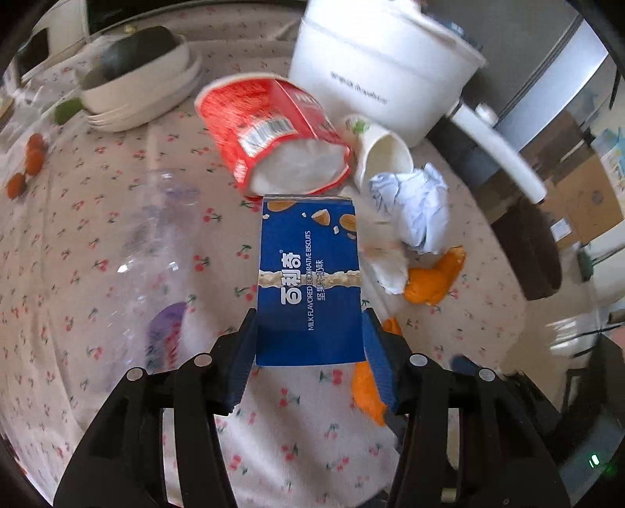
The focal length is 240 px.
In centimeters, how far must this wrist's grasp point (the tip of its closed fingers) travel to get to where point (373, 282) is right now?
9.5

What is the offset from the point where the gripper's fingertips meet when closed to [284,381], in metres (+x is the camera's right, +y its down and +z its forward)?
(-0.019, 0.057, 0.028)

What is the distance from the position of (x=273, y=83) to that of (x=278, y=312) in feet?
0.575

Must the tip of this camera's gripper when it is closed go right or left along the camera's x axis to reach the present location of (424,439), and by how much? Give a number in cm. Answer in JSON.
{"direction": "right", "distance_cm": 2.9}

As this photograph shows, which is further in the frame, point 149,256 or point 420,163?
point 420,163

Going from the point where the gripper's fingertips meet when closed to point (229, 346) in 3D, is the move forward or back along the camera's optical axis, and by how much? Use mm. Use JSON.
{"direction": "back", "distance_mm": 46}

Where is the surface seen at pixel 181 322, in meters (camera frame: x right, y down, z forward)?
(-0.101, 0.052, 0.163)

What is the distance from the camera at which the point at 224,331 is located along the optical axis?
6.69 inches

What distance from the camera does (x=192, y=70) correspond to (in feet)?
0.696

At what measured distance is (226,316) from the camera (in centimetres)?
17.6

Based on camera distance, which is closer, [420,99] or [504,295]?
[420,99]

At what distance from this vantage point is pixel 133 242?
6.83 inches

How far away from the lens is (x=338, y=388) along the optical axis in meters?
0.160

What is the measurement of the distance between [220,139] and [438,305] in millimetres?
251

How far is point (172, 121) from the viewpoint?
0.233 metres

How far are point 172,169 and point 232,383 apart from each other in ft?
0.743

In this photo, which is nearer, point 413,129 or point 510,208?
point 413,129

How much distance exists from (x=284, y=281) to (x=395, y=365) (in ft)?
0.226

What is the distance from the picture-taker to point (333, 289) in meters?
0.123

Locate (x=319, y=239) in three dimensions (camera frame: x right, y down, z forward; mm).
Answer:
(5, -9, 131)

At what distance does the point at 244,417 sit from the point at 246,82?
26.1cm

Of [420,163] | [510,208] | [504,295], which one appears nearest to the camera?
[504,295]

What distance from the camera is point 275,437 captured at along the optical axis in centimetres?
14.3

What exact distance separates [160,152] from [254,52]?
0.302 m

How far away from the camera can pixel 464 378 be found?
2.59 inches

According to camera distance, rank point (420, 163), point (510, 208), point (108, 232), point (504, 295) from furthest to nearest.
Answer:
point (510, 208)
point (420, 163)
point (504, 295)
point (108, 232)

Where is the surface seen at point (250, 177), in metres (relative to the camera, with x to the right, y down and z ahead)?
(-0.045, -0.059, 0.170)
